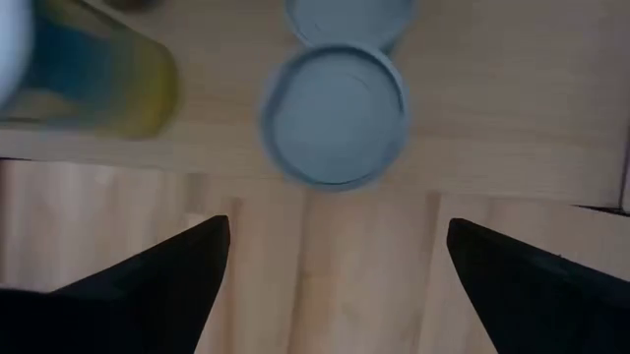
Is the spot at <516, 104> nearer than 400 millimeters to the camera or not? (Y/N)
Y.
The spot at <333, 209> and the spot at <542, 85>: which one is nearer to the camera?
spot at <542, 85>
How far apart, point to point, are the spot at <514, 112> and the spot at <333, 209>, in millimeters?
199
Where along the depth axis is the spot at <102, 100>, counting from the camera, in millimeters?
149
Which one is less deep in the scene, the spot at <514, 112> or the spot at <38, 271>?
spot at <514, 112>
